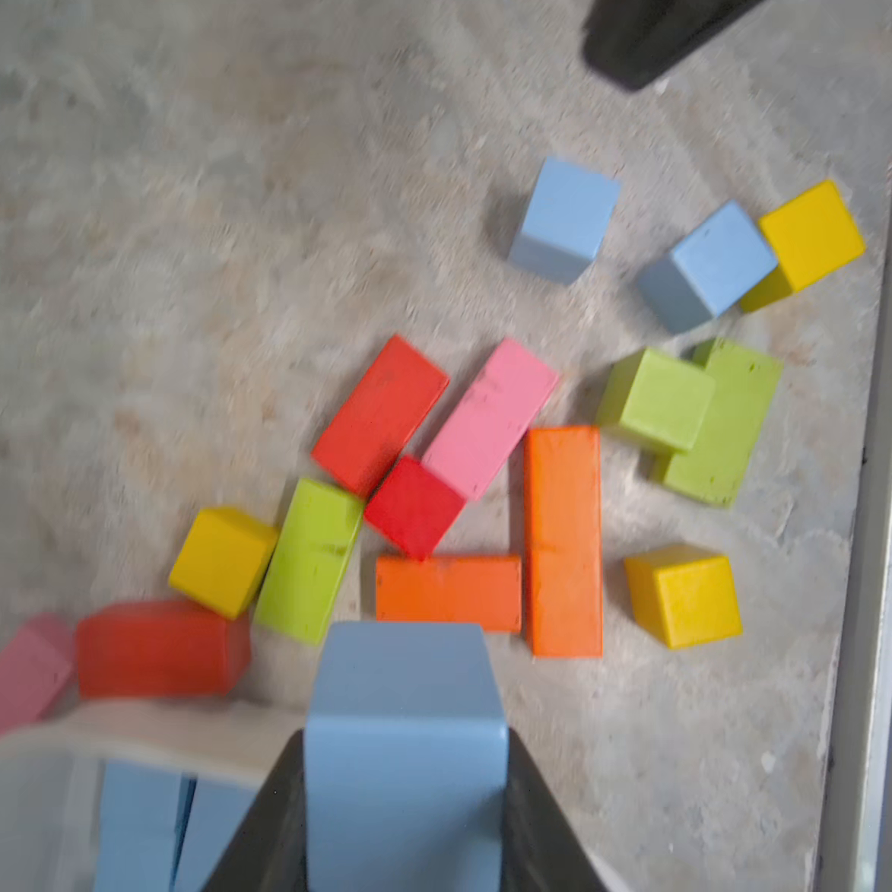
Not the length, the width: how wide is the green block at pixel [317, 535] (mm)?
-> 29 mm
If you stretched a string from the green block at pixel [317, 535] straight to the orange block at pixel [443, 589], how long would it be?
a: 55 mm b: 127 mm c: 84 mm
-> a
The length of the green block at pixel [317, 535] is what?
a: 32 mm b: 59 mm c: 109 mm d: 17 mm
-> b
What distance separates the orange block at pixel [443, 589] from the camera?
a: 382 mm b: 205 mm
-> b
